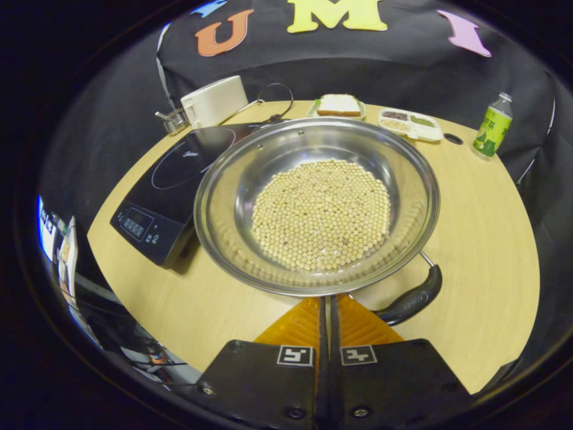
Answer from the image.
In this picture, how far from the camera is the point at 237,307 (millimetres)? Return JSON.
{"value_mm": 204}

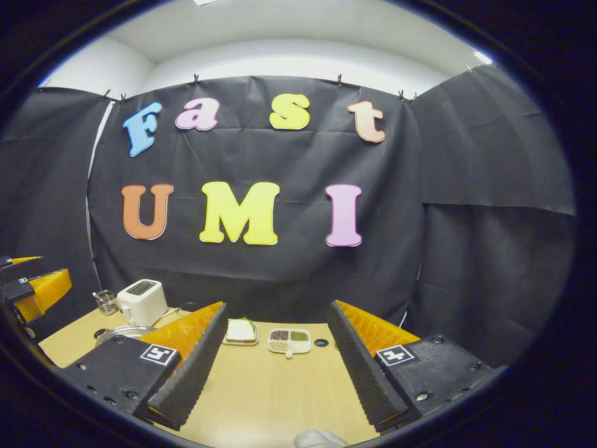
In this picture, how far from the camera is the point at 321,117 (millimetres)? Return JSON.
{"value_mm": 898}

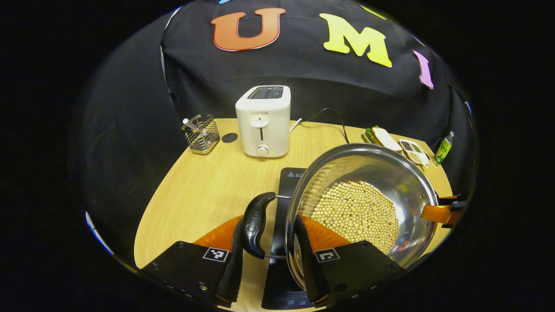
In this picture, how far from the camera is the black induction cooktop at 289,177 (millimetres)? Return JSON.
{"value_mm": 248}

